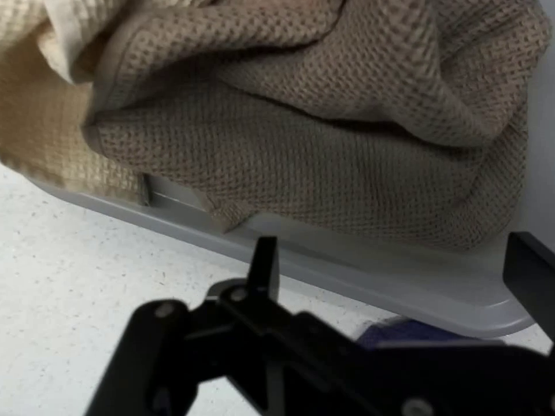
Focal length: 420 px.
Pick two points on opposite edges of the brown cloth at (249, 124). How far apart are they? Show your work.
Physical span ≈ 24.3 cm
Edge pixels: (86, 124), (525, 124)
Apparent span = 525 − 86 = 439 px
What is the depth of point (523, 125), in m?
0.253
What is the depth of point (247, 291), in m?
0.115
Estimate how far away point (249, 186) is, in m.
0.244
